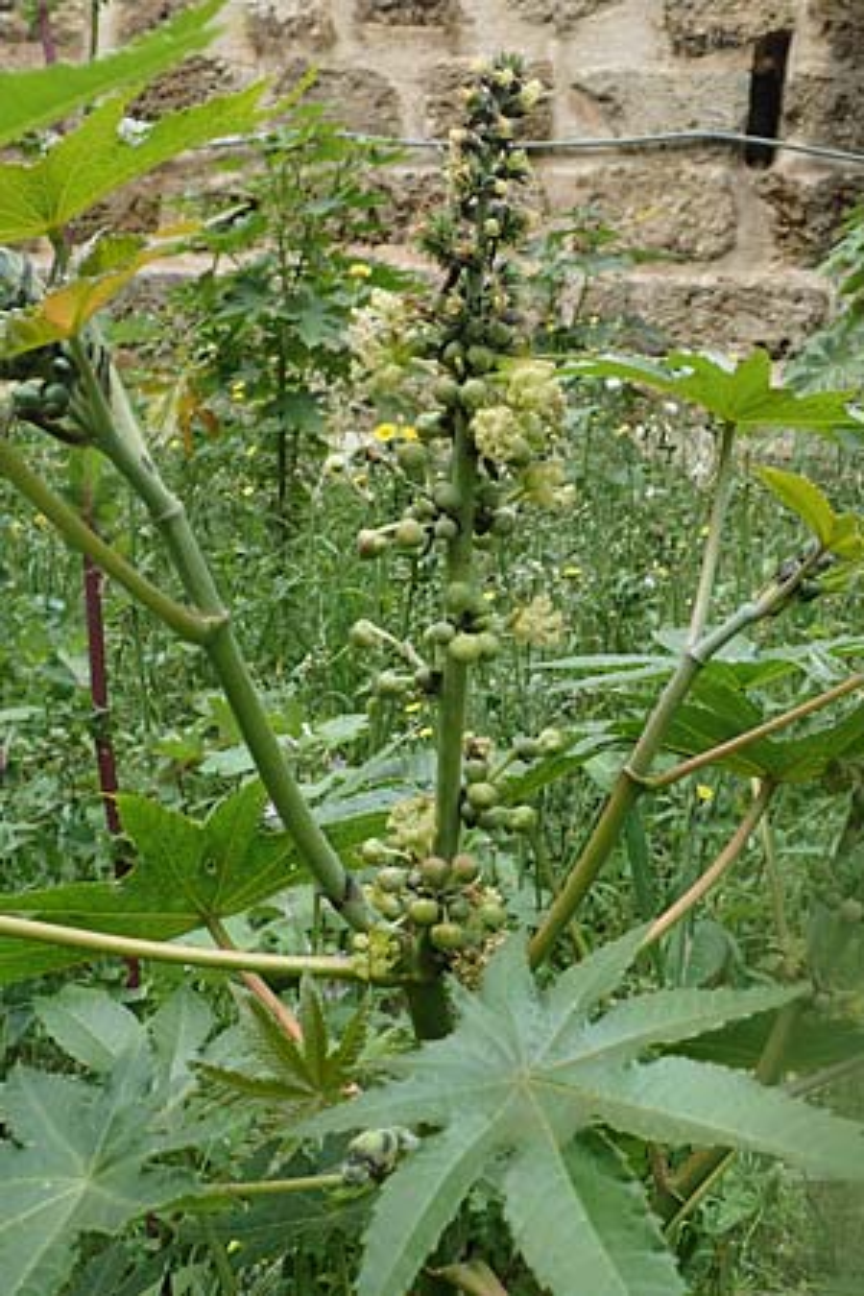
> Range to the thick green stem @ (223,640)? [metres] Answer in a sentence.
Seen from the camera, the thick green stem @ (223,640) lies at a depth of 1.44 metres.
> how far between the thick green stem @ (223,640) and the cluster of green buds @ (436,897)
[metres] Answer in a sentence.
Taking depth into account, the thick green stem @ (223,640) and the cluster of green buds @ (436,897) are 0.17 metres apart.
> Estimate how far from the lens the cluster of green buds @ (436,897) is. [metres] Answer in a sentence.
From the lens, the cluster of green buds @ (436,897) is about 1.49 metres away.
> Please report the distance between the lens and the spot at pixel (416,943). [metres] Answer in a sentence.
The estimated depth of the spot at pixel (416,943) from the camera is 1.49 metres.
> How far back from the lens is the spot at pixel (577,1067)? [metres] Answer in a sentence.
The camera is separated from the spot at pixel (577,1067) by 1.36 metres.
> From where this photo was taken, how far away is the spot at pixel (419,1101)? [metres] Answer in a sentence.
In camera coordinates, the spot at pixel (419,1101) has a depth of 1.34 metres.
